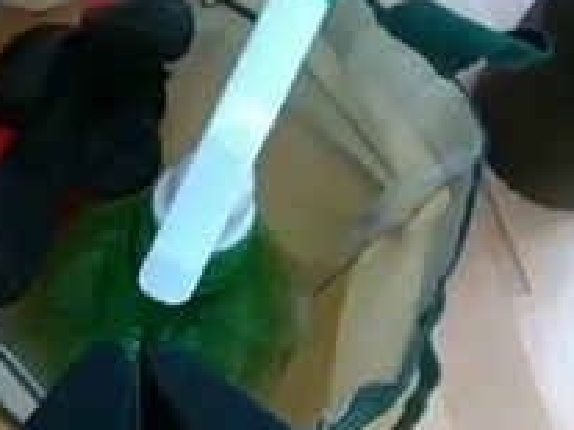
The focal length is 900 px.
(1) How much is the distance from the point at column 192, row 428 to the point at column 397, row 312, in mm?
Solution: Roughly 158 mm in a straight line.
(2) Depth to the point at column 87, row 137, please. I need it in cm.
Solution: 25.3 cm.
